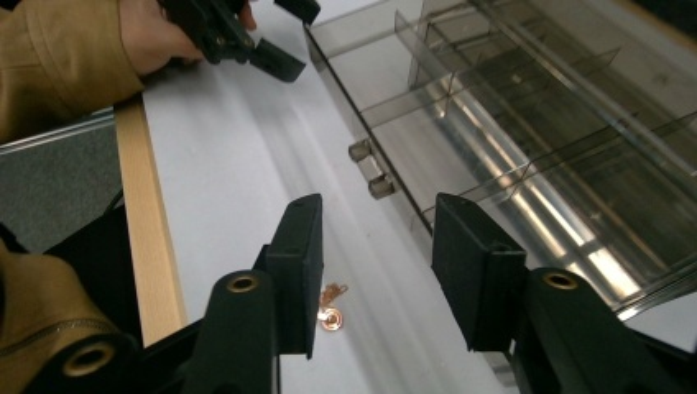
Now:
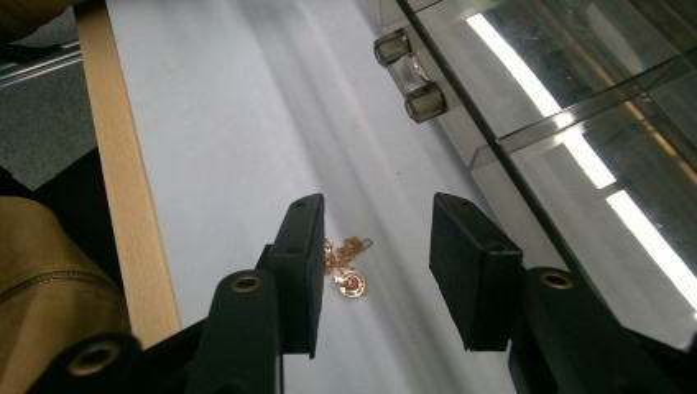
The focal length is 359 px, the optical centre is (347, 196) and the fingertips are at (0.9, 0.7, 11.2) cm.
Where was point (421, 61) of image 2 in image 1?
[378, 161]
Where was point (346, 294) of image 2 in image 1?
[327, 328]
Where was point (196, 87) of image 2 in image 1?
[212, 168]
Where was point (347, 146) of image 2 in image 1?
[329, 215]
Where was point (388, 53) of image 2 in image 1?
[357, 154]
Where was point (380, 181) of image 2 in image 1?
[354, 242]
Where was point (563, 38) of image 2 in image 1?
[472, 145]
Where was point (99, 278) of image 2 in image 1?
[111, 326]
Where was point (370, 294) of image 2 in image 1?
[346, 328]
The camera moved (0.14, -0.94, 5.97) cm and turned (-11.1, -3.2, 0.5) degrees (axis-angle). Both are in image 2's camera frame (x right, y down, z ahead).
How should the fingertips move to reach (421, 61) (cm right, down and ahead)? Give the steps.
In image 1: (378, 161)
Lens distortion: small
With the camera's turn undone = (378, 161) rotated by (11.1, 3.2, -0.5) degrees = (399, 88)
Parallax in y = 88 - 61 = 27 px
Pixels from centre = 88 - 196 = -108 px
Depth = (focal length * move down - pixels from centre * move ahead) / parallax = (359 * (-0.94) - (-108) * 5.97) / 27 = (-337.46 - (-644.76)) / 27 = 307.3 / 27 = 11.4 cm
Right of the camera = (x - centre x) * depth / focal length = (421 - 347) * 11.4 / 359 = 2.3 cm
Down from the camera = (y - centre y) * depth / focal length = (61 - 196) * 11.4 / 359 = -4.3 cm
Offset = (right, down, depth) - fingertips = (2.3, -4.3, 11.4) - (0.9, 0.7, 11.2) = (1.4, -5.0, 0.2) cm
If I closed now, would that point be between the fingertips? no
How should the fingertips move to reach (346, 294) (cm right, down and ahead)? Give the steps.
In image 1: (327, 328)
Lens distortion: small
With the camera's turn undone = (327, 328) rotated by (11.1, 3.2, -0.5) degrees = (348, 253)
Parallax in y = 253 - 294 = -41 px
Pixels from centre = 253 - 196 = 57 px
Depth = (focal length * move down - pixels from centre * move ahead) / parallax = (359 * (-0.94) - 57 * 5.97) / (-41) = (-337.46 - 340.29) / (-41) = -677.75 / (-41) = 16.5 cm
Right of the camera = (x - centre x) * depth / focal length = (346 - 347) * 16.5 / 359 = 0.0 cm
Down from the camera = (y - centre y) * depth / focal length = (294 - 196) * 16.5 / 359 = 4.5 cm
Offset = (right, down, depth) - fingertips = (0.0, 4.5, 16.5) - (0.9, 0.7, 11.2) = (-0.9, 3.8, 5.3) cm
If I closed now, would that point be between the fingertips? no
